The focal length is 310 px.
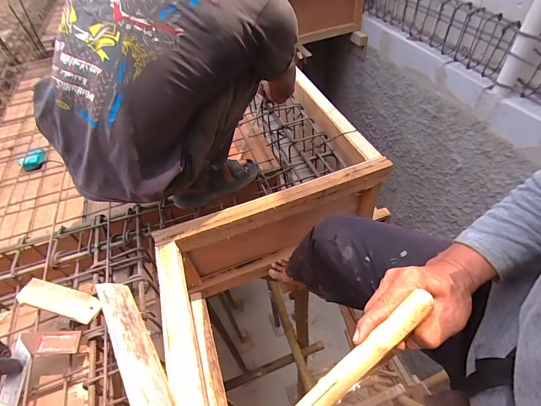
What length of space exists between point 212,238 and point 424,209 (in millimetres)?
2156

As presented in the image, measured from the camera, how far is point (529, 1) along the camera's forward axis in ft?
4.88

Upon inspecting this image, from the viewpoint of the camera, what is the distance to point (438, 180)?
7.187 feet

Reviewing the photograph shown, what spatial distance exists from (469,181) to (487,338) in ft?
5.93

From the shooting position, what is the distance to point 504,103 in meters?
1.56

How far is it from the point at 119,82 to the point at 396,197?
263.3 centimetres

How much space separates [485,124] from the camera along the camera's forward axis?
168.6 cm

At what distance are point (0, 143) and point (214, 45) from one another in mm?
1195

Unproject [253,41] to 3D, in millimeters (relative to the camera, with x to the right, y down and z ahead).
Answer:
(-30, -285, 541)

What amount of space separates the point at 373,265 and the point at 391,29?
248.5 cm

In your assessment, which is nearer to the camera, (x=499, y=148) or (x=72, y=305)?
(x=72, y=305)

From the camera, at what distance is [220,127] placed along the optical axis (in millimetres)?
730

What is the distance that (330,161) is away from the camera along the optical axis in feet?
3.48

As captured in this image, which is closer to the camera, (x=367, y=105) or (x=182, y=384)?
(x=182, y=384)

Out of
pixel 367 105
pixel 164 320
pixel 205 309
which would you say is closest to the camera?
pixel 164 320

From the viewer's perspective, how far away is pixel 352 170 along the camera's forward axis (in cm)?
83.0

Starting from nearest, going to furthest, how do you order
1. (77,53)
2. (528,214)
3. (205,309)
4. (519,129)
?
(528,214) < (77,53) < (205,309) < (519,129)

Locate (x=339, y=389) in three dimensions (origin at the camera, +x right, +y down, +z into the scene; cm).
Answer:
(6.3, 17.1, 28.0)

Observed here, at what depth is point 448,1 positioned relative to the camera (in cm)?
180.7

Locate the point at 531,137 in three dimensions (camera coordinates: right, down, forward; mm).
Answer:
(1276, -321, 1496)

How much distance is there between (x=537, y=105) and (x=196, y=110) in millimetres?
1677

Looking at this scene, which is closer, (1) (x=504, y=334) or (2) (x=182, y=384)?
(1) (x=504, y=334)

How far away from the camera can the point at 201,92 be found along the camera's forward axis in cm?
55.3
